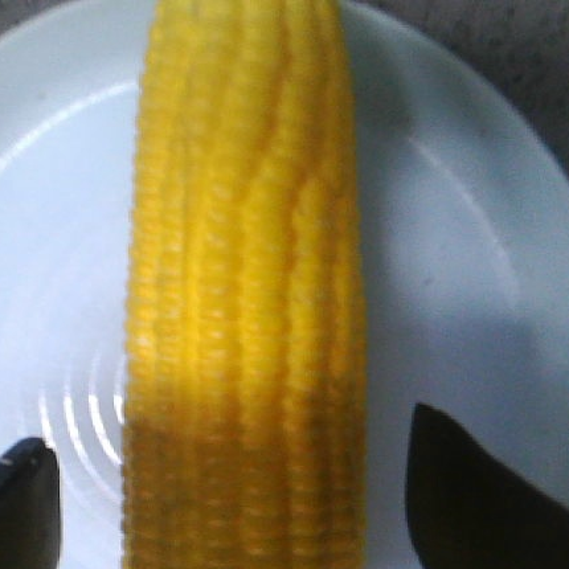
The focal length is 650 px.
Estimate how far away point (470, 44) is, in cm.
15.1
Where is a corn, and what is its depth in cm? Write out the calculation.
Location: (245, 429)
Edge pixels: (127, 315), (362, 319)
Span in the image = √((362 - 127)² + (319 - 315)²) = 235 px
True span ≈ 4.3 cm
Distance = focal length · true span / span in the image = 650 · 4.3 / 235 = 11.9 cm
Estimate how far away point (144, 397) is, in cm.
11.6
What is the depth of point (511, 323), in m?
0.15
